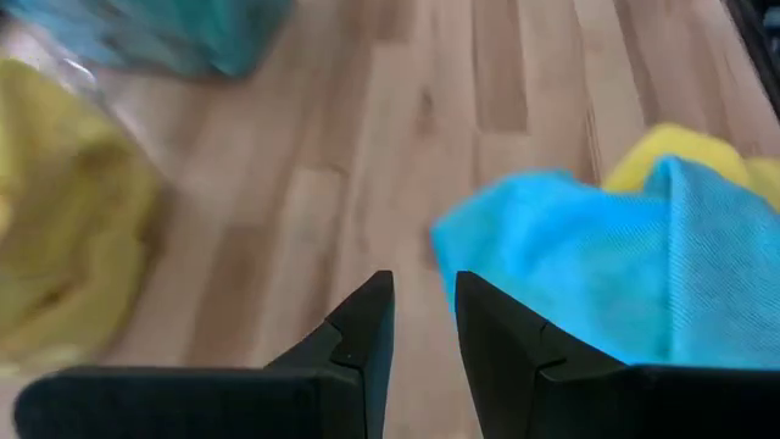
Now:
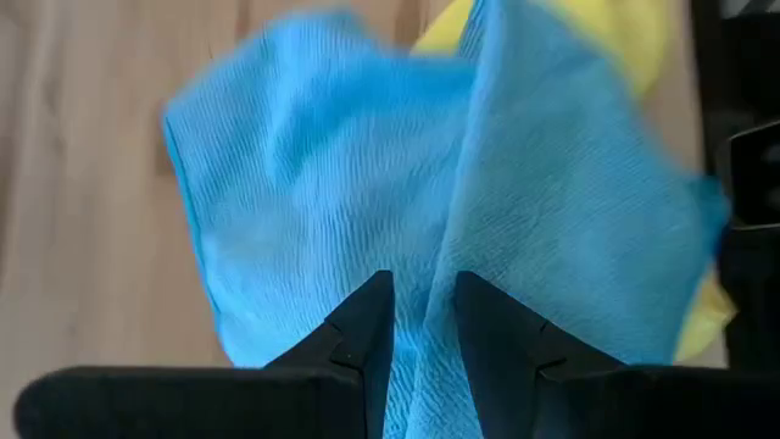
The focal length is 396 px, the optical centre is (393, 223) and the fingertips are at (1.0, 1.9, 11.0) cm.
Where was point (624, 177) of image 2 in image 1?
out of view
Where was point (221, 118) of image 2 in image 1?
[474, 233]
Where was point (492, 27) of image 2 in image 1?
[677, 177]
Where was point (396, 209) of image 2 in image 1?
[623, 286]
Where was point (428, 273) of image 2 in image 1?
[659, 332]
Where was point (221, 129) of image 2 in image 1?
[473, 239]
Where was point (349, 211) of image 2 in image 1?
[582, 289]
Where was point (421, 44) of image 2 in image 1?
[607, 187]
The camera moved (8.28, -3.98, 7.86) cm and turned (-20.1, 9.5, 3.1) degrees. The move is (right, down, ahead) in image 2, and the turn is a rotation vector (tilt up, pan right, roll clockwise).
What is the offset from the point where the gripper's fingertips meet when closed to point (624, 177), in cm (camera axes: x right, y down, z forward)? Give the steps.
In image 1: out of view, so can't triangulate
Depth by eye ≈ 13.1 cm
Right of the camera = (x − centre x) × depth / focal length = (624 − 393) × 13.1 / 396 = 7.6 cm
Down from the camera = (y − centre y) × depth / focal length = (177 − 223) × 13.1 / 396 = -1.5 cm
From the fingertips = (right, down, depth) − fingertips = (7.6, -1.5, 13.1) − (1.0, 1.9, 11.0) = (6.6, -3.4, 2.1) cm
Between the fingers? no
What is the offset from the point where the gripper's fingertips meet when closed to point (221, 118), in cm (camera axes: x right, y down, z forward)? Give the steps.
In image 1: (474, 233)
Lens distortion: small
Without the rotation = (474, 233) rotated by (20.1, -9.5, -3.1) degrees = (406, 87)
Shift in x = 406 − 221 = 185 px
Pixels from centre = 406 − 393 = 13 px
Depth = (focal length × move right − pixels from centre × move ahead) / shift = (396 × 8.28 − 13 × 7.86) / 185 = (3278.88 − 102.18) / 185 = 3176.7 / 185 = 17.2 cm
Right of the camera = (x − centre x) × depth / focal length = (221 − 393) × 17.2 / 396 = -7.5 cm
Down from the camera = (y − centre y) × depth / focal length = (118 − 223) × 17.2 / 396 = -4.6 cm
From the fingertips = (right, down, depth) − fingertips = (-7.5, -4.6, 17.2) − (1.0, 1.9, 11.0) = (-8.5, -6.5, 6.2) cm
Between the fingers? no
